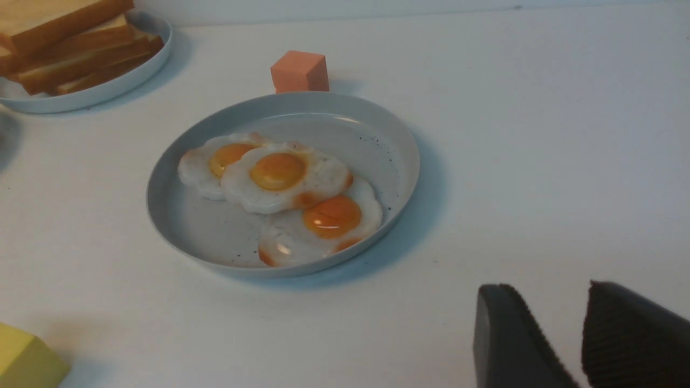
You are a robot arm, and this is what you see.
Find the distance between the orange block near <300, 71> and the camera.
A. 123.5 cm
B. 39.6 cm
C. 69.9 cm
B.

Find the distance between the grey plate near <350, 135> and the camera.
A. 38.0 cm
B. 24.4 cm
A.

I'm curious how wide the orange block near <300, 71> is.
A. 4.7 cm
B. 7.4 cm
A.

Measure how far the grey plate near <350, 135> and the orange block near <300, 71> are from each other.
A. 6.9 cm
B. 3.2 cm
A.

